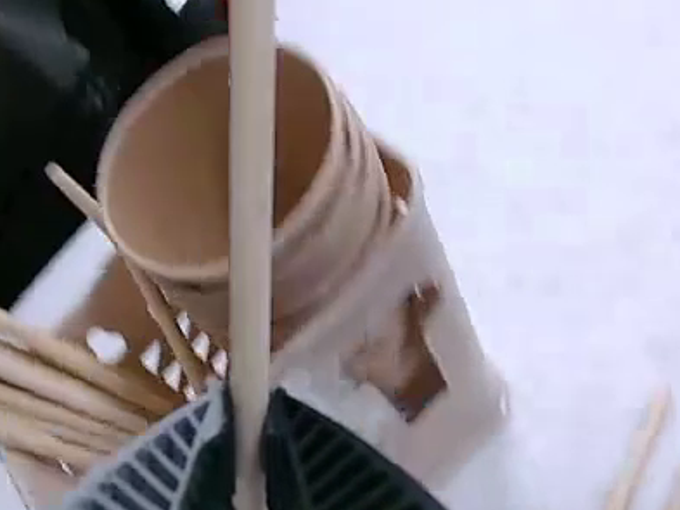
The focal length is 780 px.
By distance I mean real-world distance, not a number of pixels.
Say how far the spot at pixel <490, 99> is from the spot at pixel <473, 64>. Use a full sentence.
Measured in 3D, the distance from the spot at pixel <490, 99> to the spot at pixel <473, 64> is 1.0 inches.
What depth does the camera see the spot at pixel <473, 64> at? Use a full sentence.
Measured from the camera, the spot at pixel <473, 64> is 16.4 inches away.
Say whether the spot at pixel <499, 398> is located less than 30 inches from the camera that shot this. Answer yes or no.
yes
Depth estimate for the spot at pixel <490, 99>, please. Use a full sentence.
In this image, the depth of the spot at pixel <490, 99> is roughly 15.9 inches.
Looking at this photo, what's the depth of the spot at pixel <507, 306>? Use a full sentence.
The camera sees the spot at pixel <507, 306> at a depth of 14.0 inches.
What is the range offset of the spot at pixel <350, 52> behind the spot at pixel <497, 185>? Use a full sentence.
With the spot at pixel <497, 185> set to zero depth, the spot at pixel <350, 52> sits at 2.5 inches.
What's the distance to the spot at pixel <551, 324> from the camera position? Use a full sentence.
The camera sees the spot at pixel <551, 324> at a depth of 13.7 inches.
